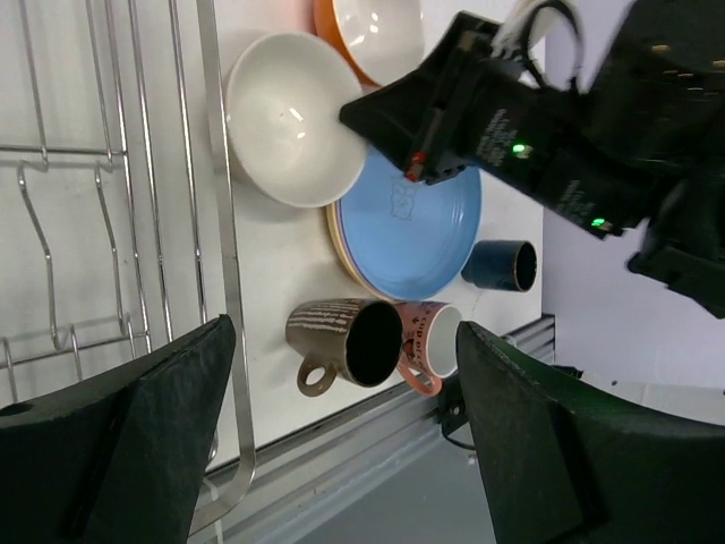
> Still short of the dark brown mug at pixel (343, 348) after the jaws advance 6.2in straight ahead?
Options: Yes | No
No
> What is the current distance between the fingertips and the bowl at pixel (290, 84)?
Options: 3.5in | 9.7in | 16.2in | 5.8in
9.7in
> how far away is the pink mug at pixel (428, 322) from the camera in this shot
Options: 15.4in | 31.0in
15.4in
